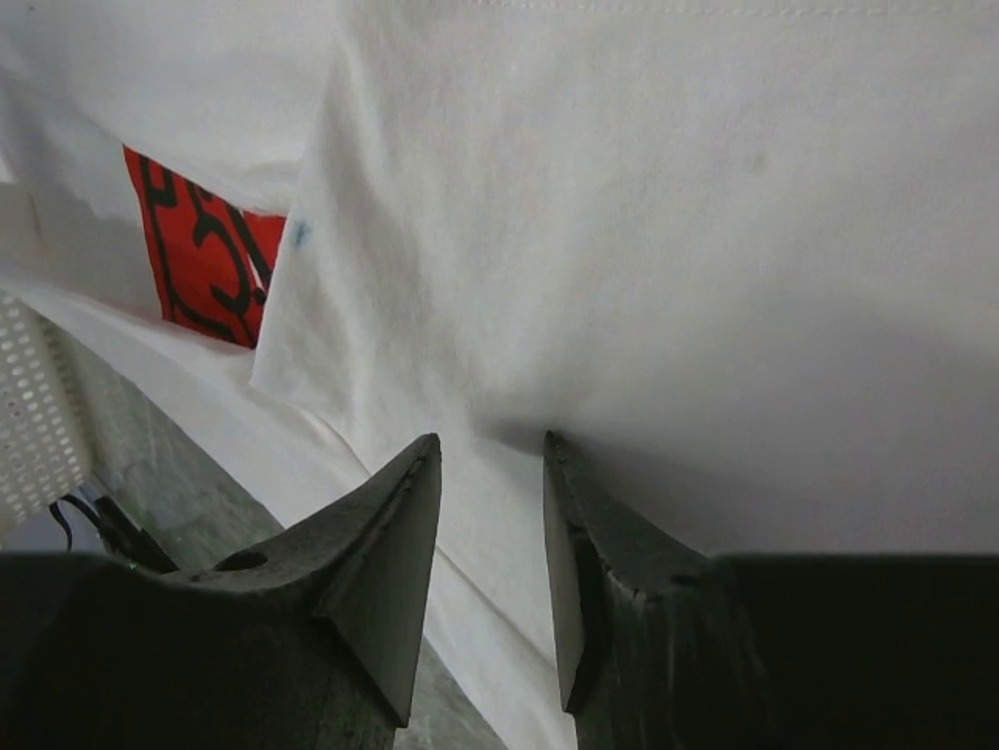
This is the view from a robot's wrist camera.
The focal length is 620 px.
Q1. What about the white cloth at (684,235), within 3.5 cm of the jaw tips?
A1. no

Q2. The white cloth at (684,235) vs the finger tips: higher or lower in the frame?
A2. higher

